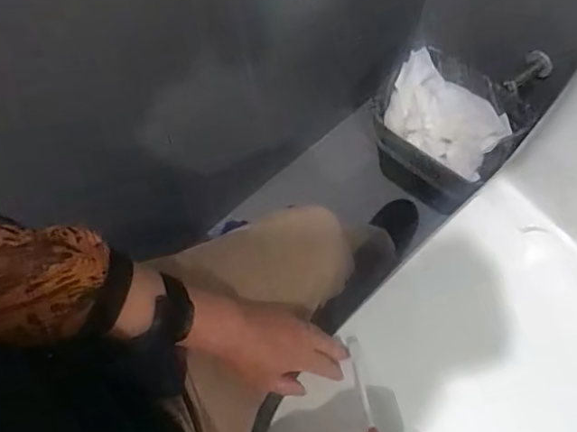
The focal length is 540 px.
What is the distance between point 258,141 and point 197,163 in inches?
4.31

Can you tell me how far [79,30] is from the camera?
0.621 m

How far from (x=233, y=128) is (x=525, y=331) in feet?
1.630

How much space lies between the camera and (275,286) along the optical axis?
1.872 feet

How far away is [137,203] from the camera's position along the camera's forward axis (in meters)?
0.809

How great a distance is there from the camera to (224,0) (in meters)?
0.661

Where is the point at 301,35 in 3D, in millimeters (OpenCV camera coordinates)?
(19, -250, 764)

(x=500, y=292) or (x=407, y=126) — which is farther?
(x=407, y=126)

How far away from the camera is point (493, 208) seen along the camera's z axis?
0.647m

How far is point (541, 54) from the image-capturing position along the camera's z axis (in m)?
0.886

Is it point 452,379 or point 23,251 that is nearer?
point 23,251

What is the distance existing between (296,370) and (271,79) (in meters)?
0.443

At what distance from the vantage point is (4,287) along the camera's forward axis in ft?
1.040

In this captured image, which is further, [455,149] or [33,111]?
[455,149]

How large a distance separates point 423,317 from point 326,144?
0.578 metres

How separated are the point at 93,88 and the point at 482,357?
0.567 meters

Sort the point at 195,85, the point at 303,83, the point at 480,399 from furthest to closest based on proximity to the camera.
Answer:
the point at 303,83
the point at 195,85
the point at 480,399

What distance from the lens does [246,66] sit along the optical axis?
0.754 m

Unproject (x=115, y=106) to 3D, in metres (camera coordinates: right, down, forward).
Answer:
(-0.219, -0.137, 0.698)

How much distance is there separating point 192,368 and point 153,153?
38.3 cm

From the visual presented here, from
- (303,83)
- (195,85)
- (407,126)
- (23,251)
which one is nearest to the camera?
(23,251)

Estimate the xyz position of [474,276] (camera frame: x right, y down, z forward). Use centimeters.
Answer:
(22.5, 7.3, 63.5)

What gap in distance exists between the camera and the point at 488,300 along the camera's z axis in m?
0.626
